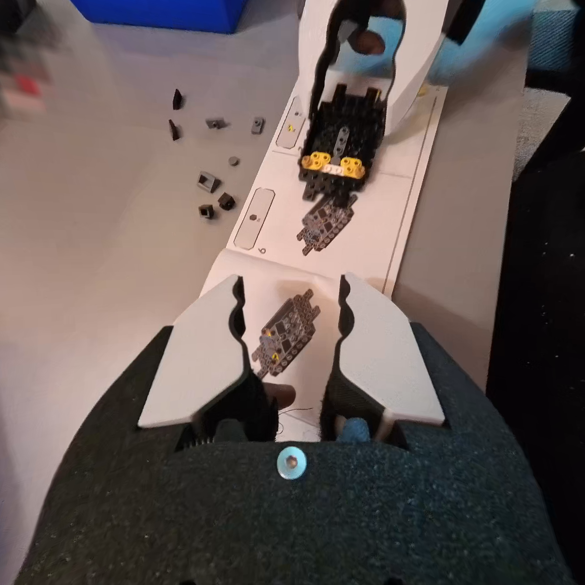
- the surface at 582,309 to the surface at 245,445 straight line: 209mm
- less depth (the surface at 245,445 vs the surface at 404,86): The surface at 245,445
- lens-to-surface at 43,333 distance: 193mm
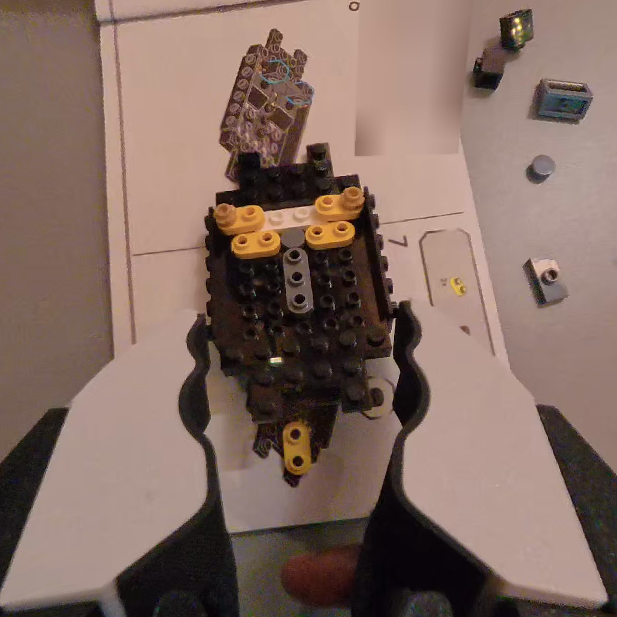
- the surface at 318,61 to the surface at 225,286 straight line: 98mm
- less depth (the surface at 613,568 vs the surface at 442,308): The surface at 613,568
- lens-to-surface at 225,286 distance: 152mm
